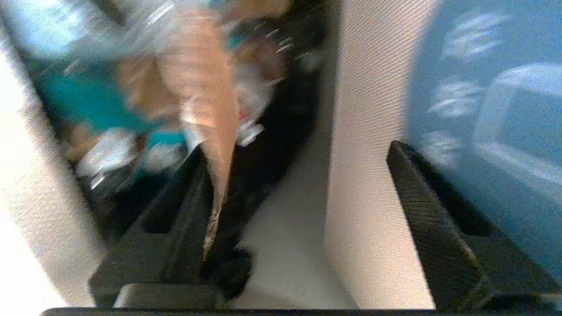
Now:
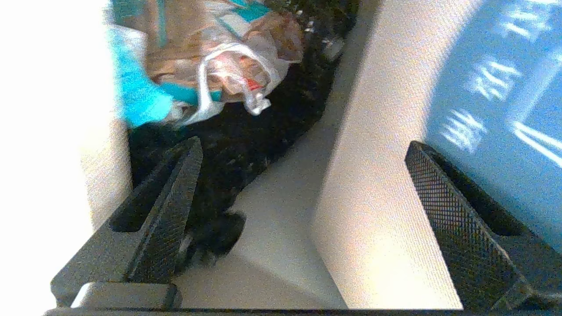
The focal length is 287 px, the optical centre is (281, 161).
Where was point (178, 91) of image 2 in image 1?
[168, 138]
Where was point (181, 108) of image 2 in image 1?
[174, 151]
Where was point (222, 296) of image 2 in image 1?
out of view
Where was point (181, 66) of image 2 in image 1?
[165, 111]
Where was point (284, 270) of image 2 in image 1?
[302, 296]
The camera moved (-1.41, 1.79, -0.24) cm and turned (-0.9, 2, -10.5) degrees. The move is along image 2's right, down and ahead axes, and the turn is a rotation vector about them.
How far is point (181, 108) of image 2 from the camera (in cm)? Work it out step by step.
Same point in image 1: (174, 151)
Lens distortion: small
With the camera's turn undone = (174, 151) rotated by (0.9, -2, 10.5) degrees = (166, 126)
Disparity in y = 126 - 108 = 18 px
Pixels from centre = 126 - 161 = -35 px
Depth = (focal length × move down - pixels from centre × move ahead) / disparity = (287 × 1.79 - (-35) × (-0.24)) / 18 = (513.73 - 8.4) / 18 = 505.33 / 18 = 28.1 cm
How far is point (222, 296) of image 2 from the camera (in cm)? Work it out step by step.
Same point in image 1: out of view, so can't triangulate
Depth ≈ 22.8 cm
